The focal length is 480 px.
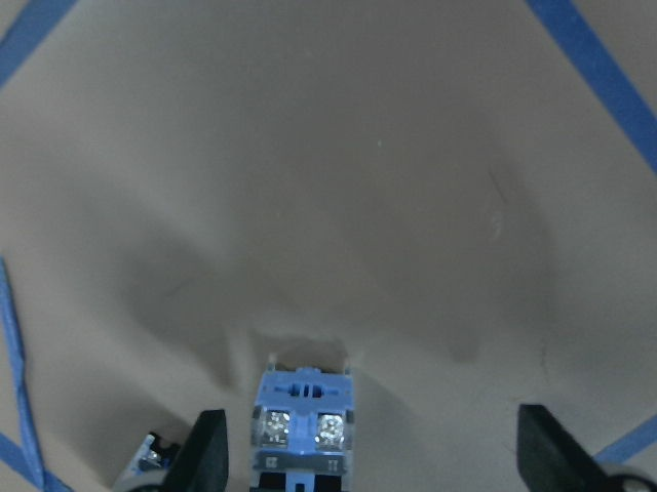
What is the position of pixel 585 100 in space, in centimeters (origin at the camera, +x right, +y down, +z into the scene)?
(7.7, -4.4, 14.3)

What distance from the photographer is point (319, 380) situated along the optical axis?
156 millimetres

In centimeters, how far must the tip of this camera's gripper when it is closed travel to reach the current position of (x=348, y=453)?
2.3

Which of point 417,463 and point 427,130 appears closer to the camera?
point 427,130

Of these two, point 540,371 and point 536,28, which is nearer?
point 536,28

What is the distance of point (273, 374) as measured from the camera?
158mm

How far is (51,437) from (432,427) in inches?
5.56

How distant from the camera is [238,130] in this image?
147mm

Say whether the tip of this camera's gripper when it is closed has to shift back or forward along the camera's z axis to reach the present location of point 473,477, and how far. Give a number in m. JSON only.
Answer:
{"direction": "forward", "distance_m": 0.019}

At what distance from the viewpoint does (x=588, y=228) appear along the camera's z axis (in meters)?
0.15

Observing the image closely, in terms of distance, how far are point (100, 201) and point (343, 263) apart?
0.266 feet

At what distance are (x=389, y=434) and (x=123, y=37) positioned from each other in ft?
0.52

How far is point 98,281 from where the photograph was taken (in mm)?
160

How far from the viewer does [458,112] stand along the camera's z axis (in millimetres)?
145

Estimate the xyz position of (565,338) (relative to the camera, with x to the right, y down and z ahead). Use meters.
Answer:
(0.081, 0.031, 0.164)

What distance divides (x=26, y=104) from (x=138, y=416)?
0.368 feet

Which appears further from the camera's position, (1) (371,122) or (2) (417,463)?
(2) (417,463)

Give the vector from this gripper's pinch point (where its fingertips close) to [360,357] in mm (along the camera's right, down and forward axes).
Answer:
(-2, -19, 7)

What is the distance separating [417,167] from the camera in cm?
14.9

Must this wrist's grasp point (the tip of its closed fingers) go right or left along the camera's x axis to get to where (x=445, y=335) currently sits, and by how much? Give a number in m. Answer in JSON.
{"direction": "right", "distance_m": 0.027}

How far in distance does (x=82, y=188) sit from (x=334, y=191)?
8.0 centimetres

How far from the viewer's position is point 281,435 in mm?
138

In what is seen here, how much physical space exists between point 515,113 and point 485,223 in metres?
0.04

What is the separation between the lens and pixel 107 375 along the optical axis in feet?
0.56

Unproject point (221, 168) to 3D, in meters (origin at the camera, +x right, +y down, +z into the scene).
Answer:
(-0.035, -0.025, 0.150)
